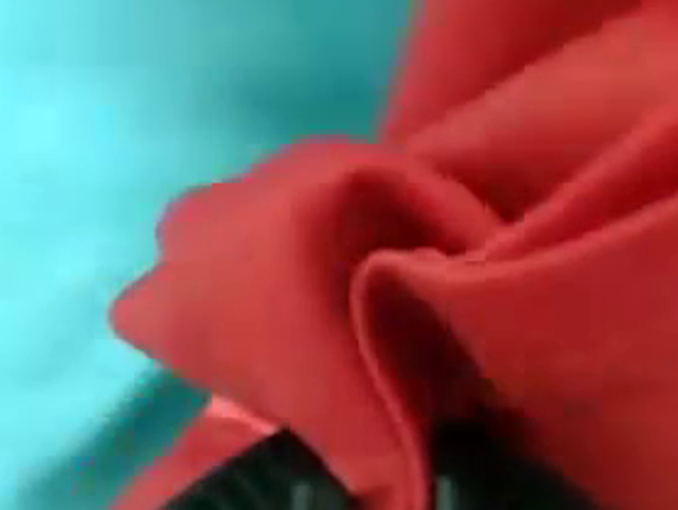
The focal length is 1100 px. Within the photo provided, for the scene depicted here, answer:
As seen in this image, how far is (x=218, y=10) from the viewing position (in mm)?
148

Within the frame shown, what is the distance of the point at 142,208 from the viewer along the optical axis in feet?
0.521

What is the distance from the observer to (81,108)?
0.155 m

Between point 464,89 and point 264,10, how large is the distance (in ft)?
0.098

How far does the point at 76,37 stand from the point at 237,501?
0.233 feet

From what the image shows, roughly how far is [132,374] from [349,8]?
2.49 inches

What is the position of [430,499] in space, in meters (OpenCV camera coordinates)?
(0.010, 0.026, 0.116)

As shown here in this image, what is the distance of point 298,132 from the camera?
152 millimetres

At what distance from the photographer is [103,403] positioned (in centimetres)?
17.0

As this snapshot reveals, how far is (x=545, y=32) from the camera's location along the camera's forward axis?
0.133 metres

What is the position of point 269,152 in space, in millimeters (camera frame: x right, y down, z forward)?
(-9, -14, 153)

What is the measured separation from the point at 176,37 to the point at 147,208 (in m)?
0.025

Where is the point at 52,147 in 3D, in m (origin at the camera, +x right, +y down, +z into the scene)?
(-0.039, -0.015, 0.158)

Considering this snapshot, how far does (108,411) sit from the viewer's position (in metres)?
0.170

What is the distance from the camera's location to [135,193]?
158 millimetres

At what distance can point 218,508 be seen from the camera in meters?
0.112
